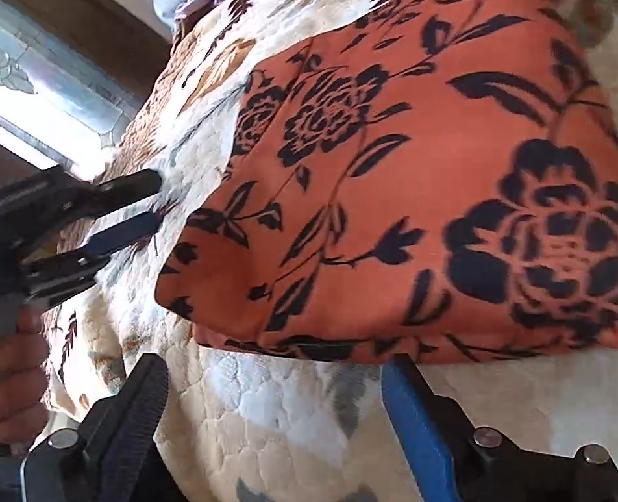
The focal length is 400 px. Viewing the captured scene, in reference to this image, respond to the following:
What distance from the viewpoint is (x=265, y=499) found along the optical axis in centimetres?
16.9

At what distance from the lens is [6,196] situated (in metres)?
0.180

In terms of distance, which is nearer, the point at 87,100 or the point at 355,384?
the point at 355,384

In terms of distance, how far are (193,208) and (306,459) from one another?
25.8cm

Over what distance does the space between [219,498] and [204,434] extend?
0.041 metres

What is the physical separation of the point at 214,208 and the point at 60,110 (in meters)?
1.042

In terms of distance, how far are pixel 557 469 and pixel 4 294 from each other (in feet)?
0.834

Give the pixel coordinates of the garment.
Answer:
(427, 197)

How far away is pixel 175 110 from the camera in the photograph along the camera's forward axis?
1.933ft

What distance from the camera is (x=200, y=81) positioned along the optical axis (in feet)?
1.916

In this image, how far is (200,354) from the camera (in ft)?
0.823

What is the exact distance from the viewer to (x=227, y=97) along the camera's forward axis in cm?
46.7

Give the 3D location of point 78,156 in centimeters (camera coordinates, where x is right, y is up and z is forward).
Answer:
(-67.3, 28.3, 102.3)

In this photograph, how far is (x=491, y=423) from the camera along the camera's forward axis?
128 millimetres

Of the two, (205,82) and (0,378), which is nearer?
(0,378)

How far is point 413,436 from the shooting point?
0.299 ft

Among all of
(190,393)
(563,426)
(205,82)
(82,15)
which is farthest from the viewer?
(82,15)

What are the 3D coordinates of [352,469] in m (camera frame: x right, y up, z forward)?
(0.021, -0.093, 0.154)
